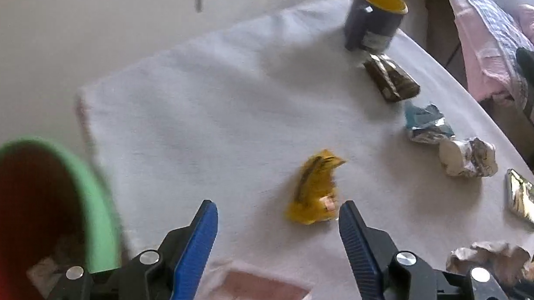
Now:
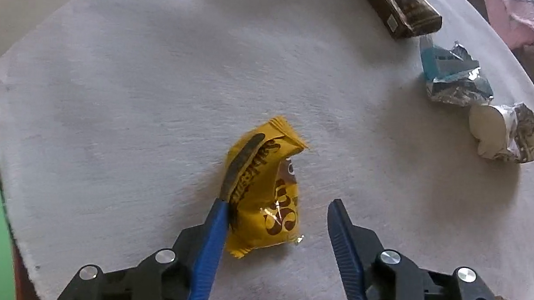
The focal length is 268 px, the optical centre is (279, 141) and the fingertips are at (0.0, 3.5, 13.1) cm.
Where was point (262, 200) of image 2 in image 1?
[323, 190]
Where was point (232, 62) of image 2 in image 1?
[289, 117]
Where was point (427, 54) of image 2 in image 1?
[408, 112]
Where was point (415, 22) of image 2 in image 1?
[402, 91]
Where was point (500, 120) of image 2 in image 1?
[457, 149]
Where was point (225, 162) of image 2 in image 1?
[296, 173]
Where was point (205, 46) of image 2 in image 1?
[270, 105]
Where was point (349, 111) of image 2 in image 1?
[361, 148]
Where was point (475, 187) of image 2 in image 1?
[445, 195]
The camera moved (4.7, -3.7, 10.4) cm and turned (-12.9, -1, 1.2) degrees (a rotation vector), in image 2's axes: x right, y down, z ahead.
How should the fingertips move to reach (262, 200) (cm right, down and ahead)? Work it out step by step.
Match in image 1: (323, 190)
Lens distortion: small
With the camera's turn undone = (323, 190) rotated by (12.9, 1, -1.2) degrees = (328, 128)
Disparity in y = 128 - 200 = -72 px
Pixels from centre = 128 - 141 = -13 px
Depth = (focal length × move down - pixels from centre × move ahead) / disparity = (268 × (-3.7) - (-13) × 10.4) / (-72) = (-991.6 - (-135.2)) / (-72) = -856.4 / (-72) = 11.9 cm
Right of the camera = (x - centre x) × depth / focal length = (262 - 279) × 11.9 / 268 = -0.8 cm
Down from the camera = (y - centre y) × depth / focal length = (200 - 141) × 11.9 / 268 = 2.6 cm
Offset = (right, down, depth) - fingertips = (-0.8, 2.6, 11.9) - (0.0, 3.5, 13.1) = (-0.8, -0.9, -1.2) cm
Between the fingers? maybe
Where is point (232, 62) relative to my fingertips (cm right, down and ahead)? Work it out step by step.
Match in image 1: (289, 117)
Lens distortion: small
With the camera's turn undone = (289, 117) rotated by (12.9, 1, -1.2) degrees = (293, 54)
Disparity in x = 293 - 232 = 61 px
Pixels from centre = 293 - 279 = 14 px
Depth = (focal length × move right - pixels from centre × move ahead) / disparity = (268 × 4.7 - 14 × 10.4) / 61 = (1259.6 - 145.6) / 61 = 1114 / 61 = 18.3 cm
Right of the camera ≈ -3.4 cm
Down from the camera ≈ -5.6 cm
Offset = (right, down, depth) - fingertips = (-3.4, -5.6, 18.3) - (0.0, 3.5, 13.1) = (-3.4, -9.1, 5.2) cm
Between the fingers? no
